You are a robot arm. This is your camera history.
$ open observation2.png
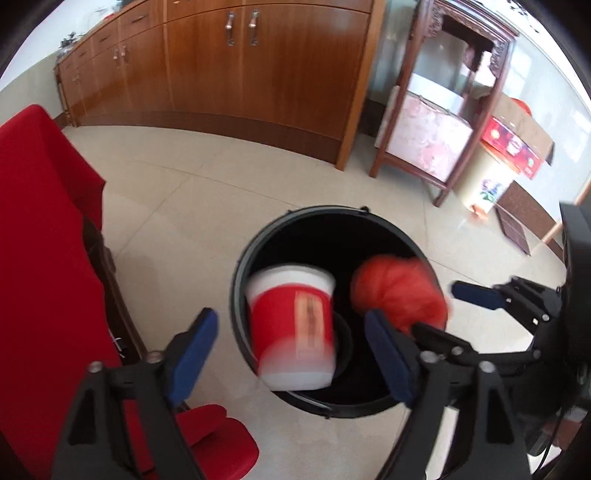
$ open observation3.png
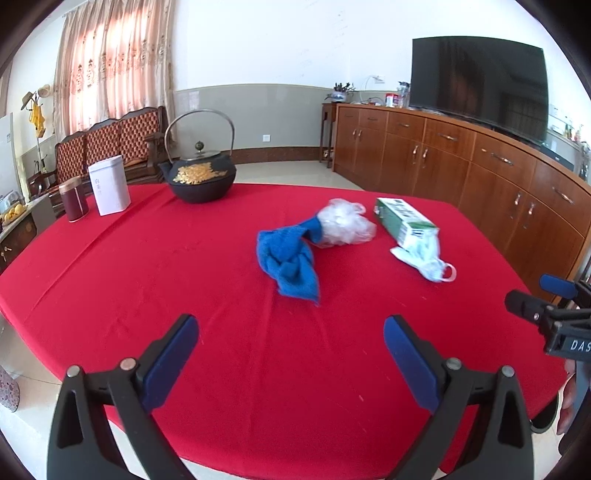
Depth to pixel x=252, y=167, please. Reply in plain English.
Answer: Seen from the camera, pixel x=252, y=167 lies at a depth of 92.7 inches.
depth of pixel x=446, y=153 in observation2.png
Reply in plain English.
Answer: The distance from the camera to pixel x=446, y=153 in observation2.png is 22.2 inches.
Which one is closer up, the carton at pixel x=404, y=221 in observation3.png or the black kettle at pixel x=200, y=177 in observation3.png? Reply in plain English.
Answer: For the carton at pixel x=404, y=221 in observation3.png versus the black kettle at pixel x=200, y=177 in observation3.png, closer to the camera is the carton.
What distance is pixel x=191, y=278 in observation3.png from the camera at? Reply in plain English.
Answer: Along the camera's viewing axis, pixel x=191, y=278 in observation3.png is 9.8 inches out.
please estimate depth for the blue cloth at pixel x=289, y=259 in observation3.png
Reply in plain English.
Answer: In camera coordinates, the blue cloth at pixel x=289, y=259 in observation3.png has a depth of 9.1 inches.
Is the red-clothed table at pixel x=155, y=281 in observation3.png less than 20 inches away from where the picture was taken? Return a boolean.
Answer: true
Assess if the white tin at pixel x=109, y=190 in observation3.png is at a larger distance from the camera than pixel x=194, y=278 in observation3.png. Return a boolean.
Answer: true
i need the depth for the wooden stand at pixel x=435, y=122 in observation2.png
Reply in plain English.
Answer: In camera coordinates, the wooden stand at pixel x=435, y=122 in observation2.png has a depth of 20.1 inches.
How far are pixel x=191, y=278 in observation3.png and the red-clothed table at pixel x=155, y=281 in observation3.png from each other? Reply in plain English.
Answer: The real-world distance between pixel x=191, y=278 in observation3.png and the red-clothed table at pixel x=155, y=281 in observation3.png is approximately 1.9 inches.
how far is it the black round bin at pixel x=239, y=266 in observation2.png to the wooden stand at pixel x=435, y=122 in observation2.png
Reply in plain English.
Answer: Taking depth into account, the black round bin at pixel x=239, y=266 in observation2.png and the wooden stand at pixel x=435, y=122 in observation2.png are 28.5 inches apart.
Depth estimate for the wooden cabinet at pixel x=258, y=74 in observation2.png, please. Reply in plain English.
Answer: From the lens, the wooden cabinet at pixel x=258, y=74 in observation2.png is about 22.4 inches away.
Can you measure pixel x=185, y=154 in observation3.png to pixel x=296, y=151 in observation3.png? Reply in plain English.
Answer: The direct distance between pixel x=185, y=154 in observation3.png and pixel x=296, y=151 in observation3.png works out to 51.9 inches.
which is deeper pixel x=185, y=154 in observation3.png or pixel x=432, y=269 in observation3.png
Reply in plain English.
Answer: Seen from the camera, of pixel x=185, y=154 in observation3.png and pixel x=432, y=269 in observation3.png the further one is pixel x=185, y=154 in observation3.png.
